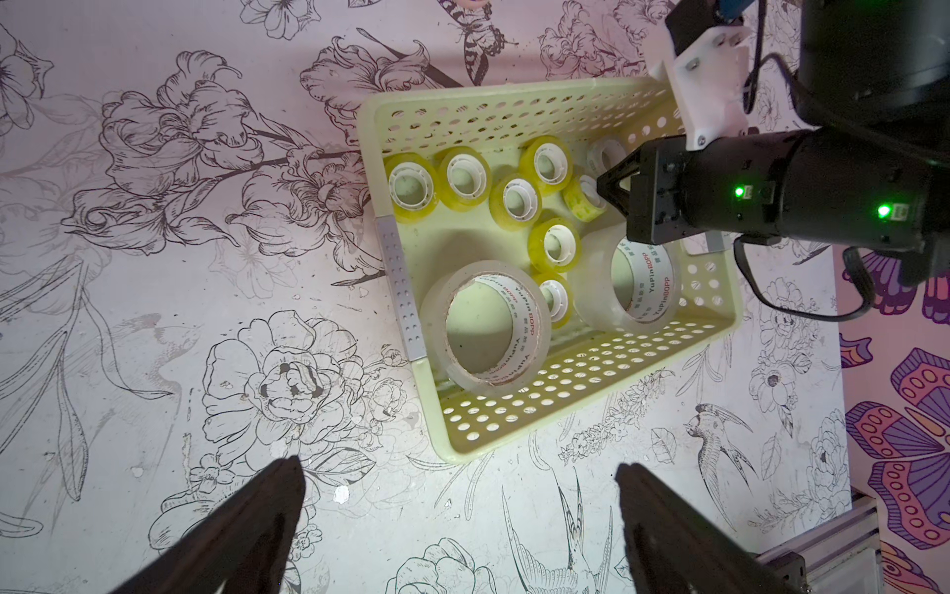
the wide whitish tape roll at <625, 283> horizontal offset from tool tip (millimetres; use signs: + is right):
168
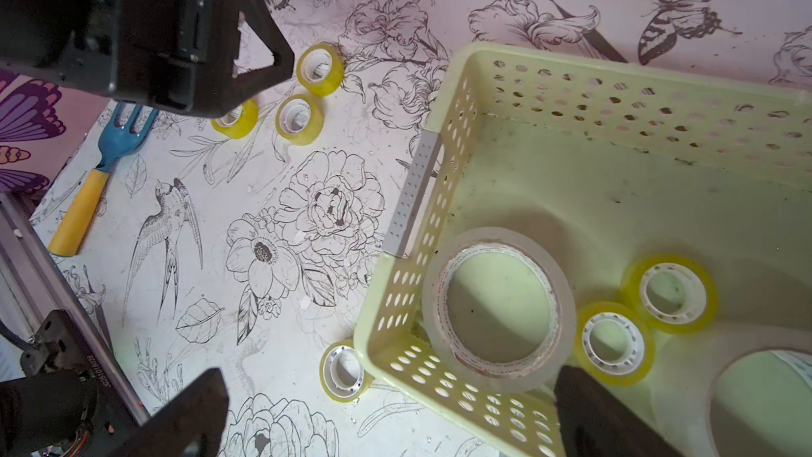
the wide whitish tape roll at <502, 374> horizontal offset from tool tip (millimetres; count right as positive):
67
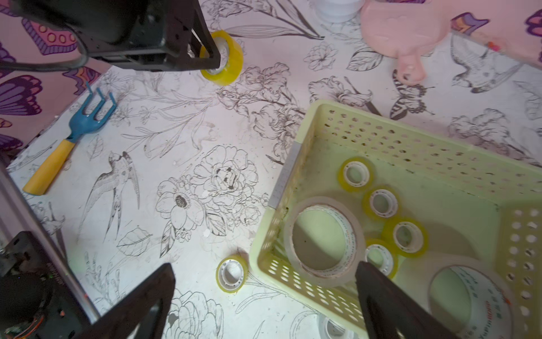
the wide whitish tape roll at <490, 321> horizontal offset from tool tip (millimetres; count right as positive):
245
